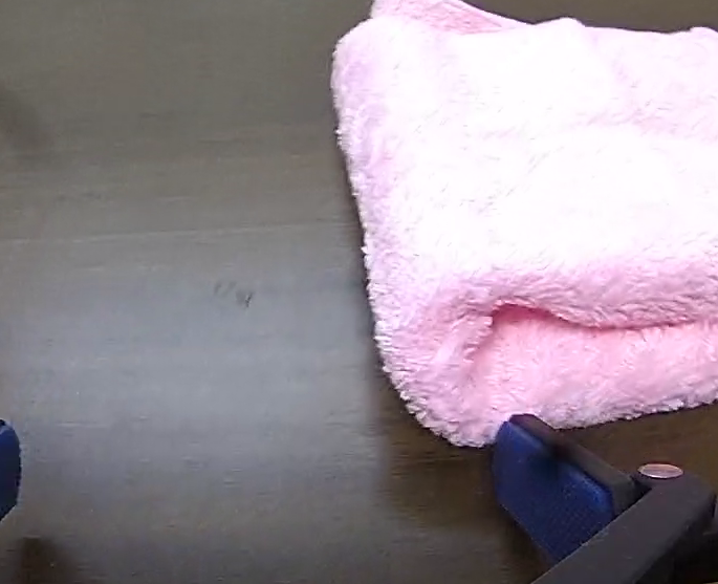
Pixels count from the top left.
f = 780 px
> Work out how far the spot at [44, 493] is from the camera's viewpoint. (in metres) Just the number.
0.15
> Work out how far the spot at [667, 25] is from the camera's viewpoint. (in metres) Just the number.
0.33
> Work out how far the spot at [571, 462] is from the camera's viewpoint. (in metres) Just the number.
0.12
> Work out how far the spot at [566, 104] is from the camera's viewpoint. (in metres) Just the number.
0.22
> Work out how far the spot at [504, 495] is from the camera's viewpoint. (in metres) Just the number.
0.15
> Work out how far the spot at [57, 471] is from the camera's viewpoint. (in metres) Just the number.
0.16
